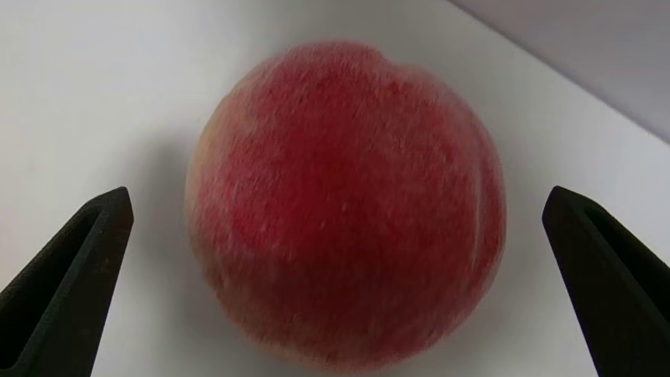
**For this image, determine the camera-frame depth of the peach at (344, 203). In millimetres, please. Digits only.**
95

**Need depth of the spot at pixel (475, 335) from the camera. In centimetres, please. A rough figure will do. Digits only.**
18

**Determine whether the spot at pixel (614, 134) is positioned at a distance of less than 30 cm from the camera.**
yep

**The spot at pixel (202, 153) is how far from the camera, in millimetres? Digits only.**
113

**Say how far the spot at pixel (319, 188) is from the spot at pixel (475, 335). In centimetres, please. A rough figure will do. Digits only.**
11

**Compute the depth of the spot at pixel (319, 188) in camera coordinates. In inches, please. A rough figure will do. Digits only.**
4

